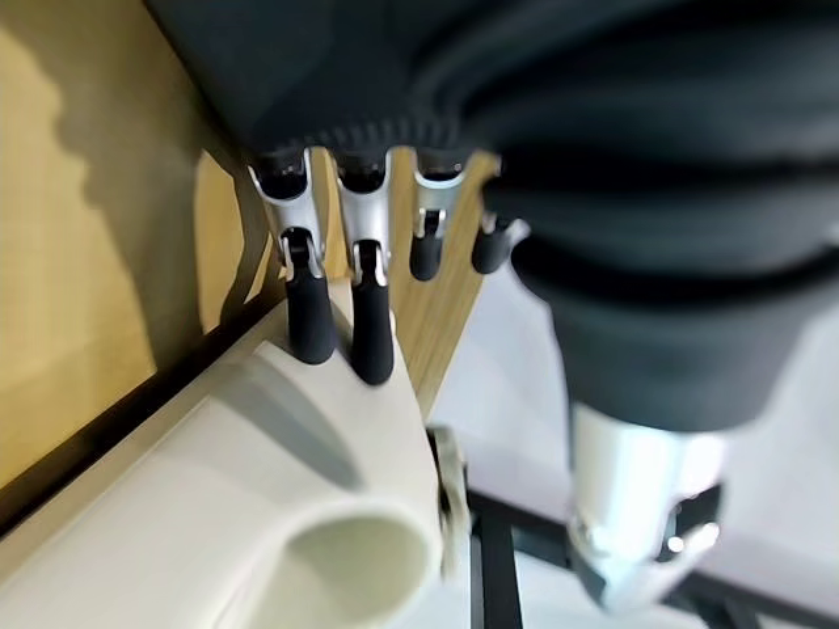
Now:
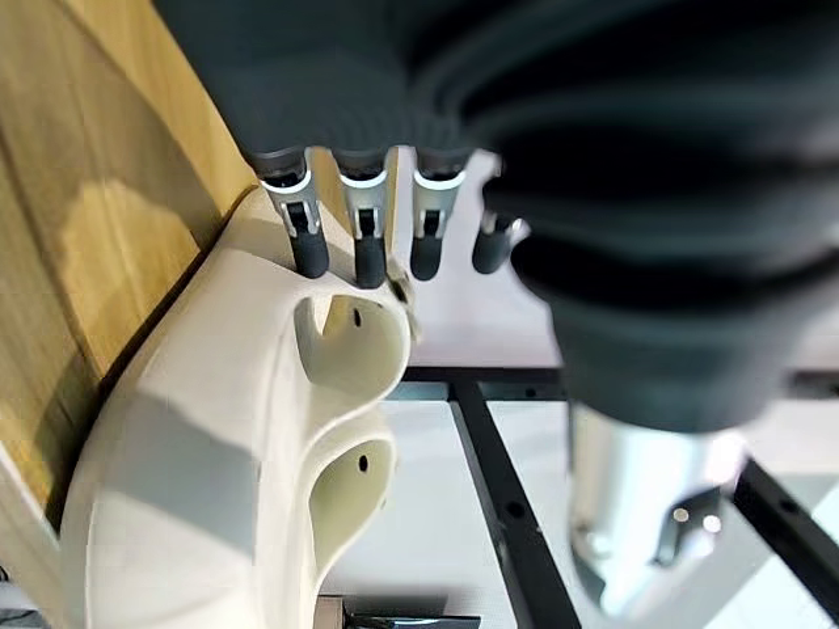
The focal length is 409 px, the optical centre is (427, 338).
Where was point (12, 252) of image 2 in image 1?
out of view
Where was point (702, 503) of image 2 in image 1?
on the gripper
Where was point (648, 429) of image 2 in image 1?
on the gripper
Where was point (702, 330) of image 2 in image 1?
on the gripper
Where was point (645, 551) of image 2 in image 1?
on the gripper
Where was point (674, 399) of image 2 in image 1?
on the gripper
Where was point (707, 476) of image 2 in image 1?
on the gripper
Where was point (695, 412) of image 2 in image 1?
on the gripper
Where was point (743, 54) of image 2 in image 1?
on the gripper
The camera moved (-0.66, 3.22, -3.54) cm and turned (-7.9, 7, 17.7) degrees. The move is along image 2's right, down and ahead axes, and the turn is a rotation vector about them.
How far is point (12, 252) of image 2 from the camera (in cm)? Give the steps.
In image 1: out of view, so can't triangulate
Depth ≈ 8.1 cm
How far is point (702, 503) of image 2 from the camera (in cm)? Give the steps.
In image 1: it moves with the camera, so can't triangulate
Depth ≈ 8.9 cm
